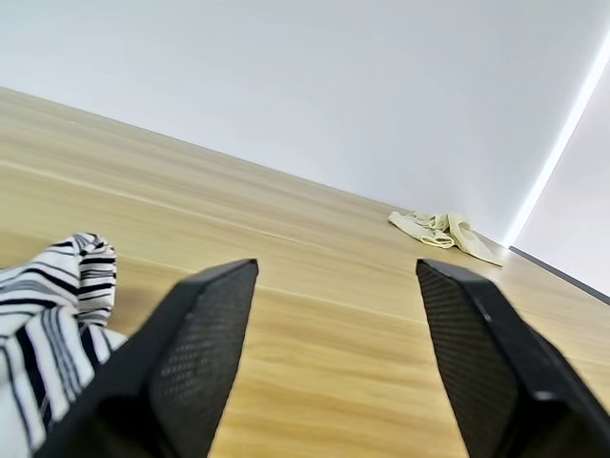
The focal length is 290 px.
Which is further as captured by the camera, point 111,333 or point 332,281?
point 332,281

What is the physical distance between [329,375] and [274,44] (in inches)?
22.54

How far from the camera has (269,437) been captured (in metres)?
0.133

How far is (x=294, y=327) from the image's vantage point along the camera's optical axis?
8.18 inches

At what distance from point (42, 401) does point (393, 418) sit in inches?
6.39

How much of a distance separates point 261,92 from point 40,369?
0.569m

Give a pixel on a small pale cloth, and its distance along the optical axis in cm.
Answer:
(447, 233), 60.6 cm

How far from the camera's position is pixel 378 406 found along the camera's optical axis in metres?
0.170

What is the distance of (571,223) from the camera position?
2.304 feet

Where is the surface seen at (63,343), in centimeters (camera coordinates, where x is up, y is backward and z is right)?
(-3.9, -11.4, -9.7)

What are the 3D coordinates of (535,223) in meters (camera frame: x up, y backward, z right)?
(0.055, -0.745, 0.582)

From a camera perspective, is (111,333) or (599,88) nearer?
(111,333)

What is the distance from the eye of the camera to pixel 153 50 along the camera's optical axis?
507mm

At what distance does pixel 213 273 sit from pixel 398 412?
15.2cm

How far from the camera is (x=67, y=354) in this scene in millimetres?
112

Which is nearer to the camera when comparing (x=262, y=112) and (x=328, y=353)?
(x=328, y=353)

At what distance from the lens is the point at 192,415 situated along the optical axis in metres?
0.061

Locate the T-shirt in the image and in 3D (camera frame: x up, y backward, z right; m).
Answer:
(48, 324), at (-0.032, -0.117, -0.106)

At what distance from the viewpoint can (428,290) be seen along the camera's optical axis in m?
0.091
